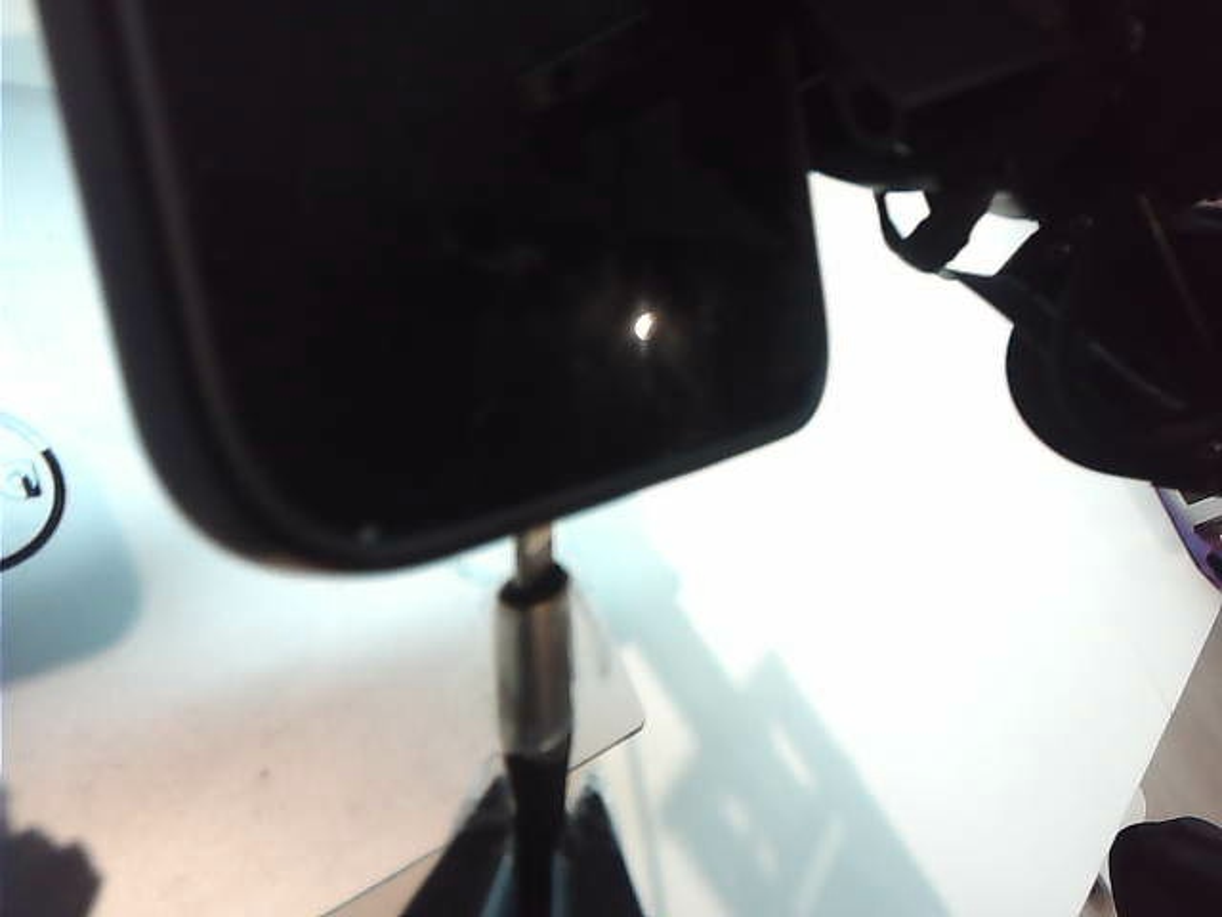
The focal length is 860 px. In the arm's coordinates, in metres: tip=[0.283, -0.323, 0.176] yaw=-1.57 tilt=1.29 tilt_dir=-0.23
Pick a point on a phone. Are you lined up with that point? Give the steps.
Phone: at (461, 272)
Spot straight below the gripper: below the image
Offset right in the image ≈ -0.039 m
Offset up in the image ≈ 0.018 m
Image right, in the arm's axes = (cos(yaw), sin(yaw)) = (cos(-1.57), sin(-1.57)) = (0.001, -1.000)
Image up, in the arm's axes = (-sin(yaw), cos(yaw)) = (1.000, 0.001)
Move = offset right · image right + offset up · image up = -0.039 · (0.001, -1.000) + 0.018 · (1.000, 0.001) = (0.018, 0.039) m
Goal = tip + move = (0.283, -0.323) + (0.018, 0.039) = (0.301, -0.284) m
Length of the move = √(0.018² + 0.039²) = 0.043 m
Lined up (within 0.02 m)? 0.043 ≥ 0.02, so no
